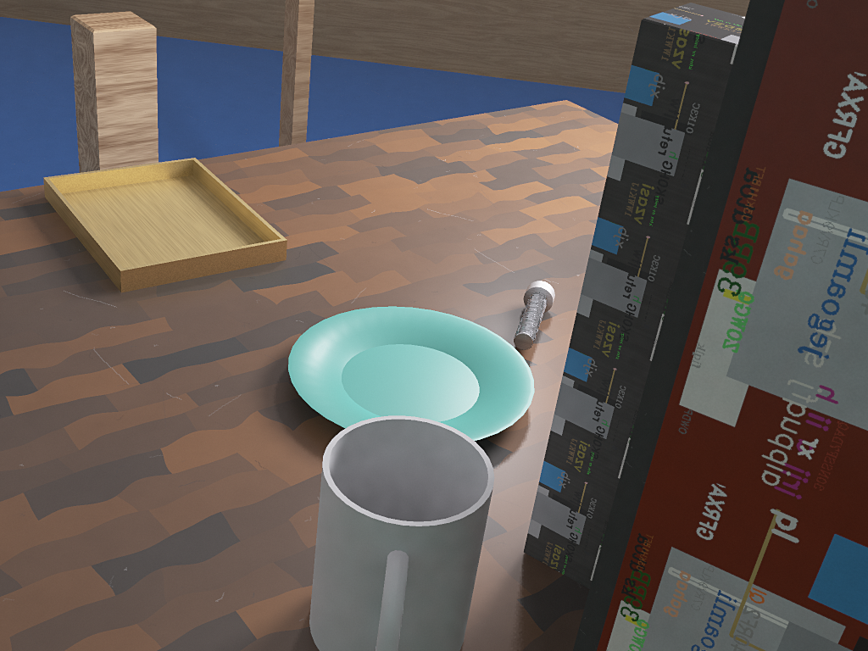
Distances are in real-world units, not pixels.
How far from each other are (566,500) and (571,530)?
1.9 centimetres

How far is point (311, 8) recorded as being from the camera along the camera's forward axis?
2.343 m

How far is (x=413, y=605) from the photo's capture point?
1.625 ft

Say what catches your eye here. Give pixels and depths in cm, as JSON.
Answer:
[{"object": "bolt", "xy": [533, 313], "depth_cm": 82.6}]

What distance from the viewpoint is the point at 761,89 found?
0.283 meters

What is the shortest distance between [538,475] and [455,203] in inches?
16.66

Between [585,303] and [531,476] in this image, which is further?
[531,476]

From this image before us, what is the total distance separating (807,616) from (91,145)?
1744mm

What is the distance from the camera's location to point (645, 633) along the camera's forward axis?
38.1 centimetres

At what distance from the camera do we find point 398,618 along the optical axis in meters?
0.456

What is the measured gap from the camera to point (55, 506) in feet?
1.979

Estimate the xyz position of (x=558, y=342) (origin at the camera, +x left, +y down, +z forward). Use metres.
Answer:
(-0.100, 0.014, 0.831)

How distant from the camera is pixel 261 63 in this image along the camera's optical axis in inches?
159.82

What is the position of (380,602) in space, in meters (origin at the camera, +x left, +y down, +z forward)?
(0.026, 0.132, 0.494)

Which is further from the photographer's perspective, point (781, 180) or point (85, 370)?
point (85, 370)

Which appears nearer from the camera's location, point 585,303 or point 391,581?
point 391,581

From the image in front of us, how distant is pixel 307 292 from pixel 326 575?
379 millimetres

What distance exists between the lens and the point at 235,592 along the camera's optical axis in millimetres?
563
